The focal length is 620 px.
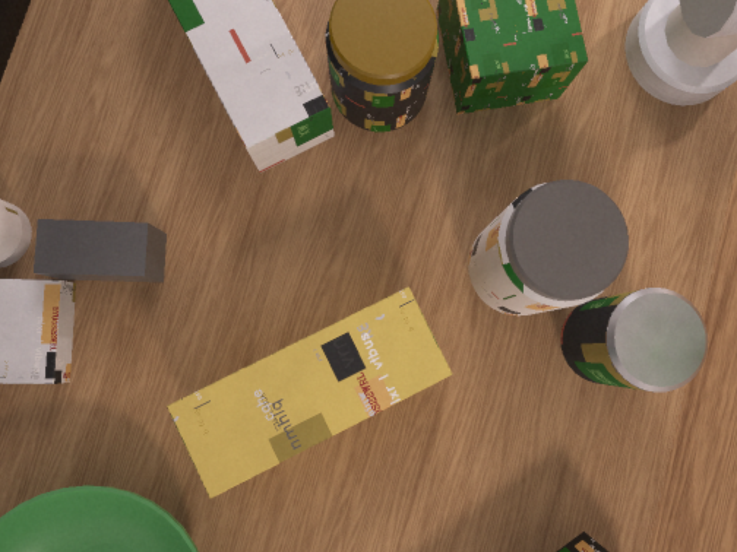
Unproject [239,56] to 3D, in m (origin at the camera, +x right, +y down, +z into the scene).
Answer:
(-0.100, -0.170, 0.487)

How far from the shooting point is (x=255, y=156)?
503 millimetres

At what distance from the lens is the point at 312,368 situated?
0.455m

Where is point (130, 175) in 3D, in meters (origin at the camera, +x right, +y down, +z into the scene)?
(-0.203, -0.086, 0.543)

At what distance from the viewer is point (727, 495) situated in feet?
3.743

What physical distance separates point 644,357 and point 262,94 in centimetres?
34.3

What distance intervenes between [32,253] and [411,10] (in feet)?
1.206

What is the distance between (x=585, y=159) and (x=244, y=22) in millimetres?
312

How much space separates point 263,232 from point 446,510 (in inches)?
11.15

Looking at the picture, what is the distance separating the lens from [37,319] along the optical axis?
500 millimetres

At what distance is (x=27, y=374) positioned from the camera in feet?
1.625

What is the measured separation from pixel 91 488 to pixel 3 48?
40.0 cm

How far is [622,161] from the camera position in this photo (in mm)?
550

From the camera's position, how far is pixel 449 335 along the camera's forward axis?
530 mm

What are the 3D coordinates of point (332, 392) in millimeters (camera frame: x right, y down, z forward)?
(-26, 85, 453)

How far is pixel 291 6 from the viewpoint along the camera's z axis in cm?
56.3

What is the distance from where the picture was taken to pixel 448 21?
0.524m

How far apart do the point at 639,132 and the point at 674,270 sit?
0.428ft
